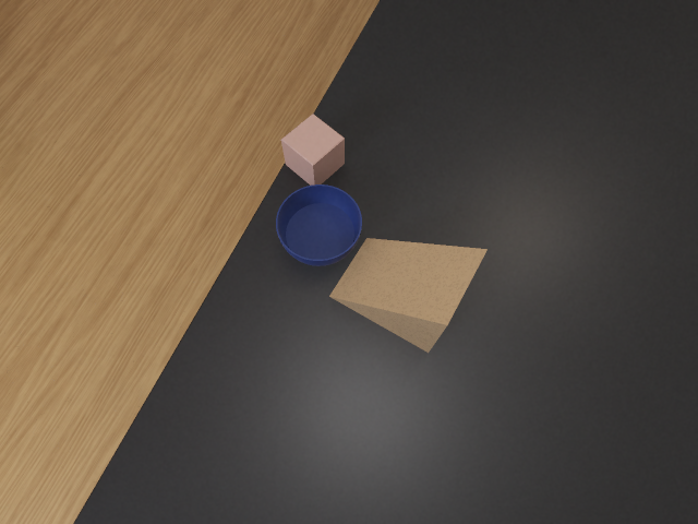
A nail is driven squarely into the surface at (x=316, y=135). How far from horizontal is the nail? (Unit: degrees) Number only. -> 90
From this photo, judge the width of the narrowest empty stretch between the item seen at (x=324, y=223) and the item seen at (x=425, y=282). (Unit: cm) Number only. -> 0.7
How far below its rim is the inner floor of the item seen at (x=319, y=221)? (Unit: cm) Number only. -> 2.4
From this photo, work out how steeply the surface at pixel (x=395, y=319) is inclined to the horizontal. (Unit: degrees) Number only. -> 90
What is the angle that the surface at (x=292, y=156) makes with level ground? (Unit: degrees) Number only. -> 89
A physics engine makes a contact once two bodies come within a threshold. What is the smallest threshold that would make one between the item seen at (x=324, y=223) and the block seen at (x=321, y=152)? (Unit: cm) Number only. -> 1.2
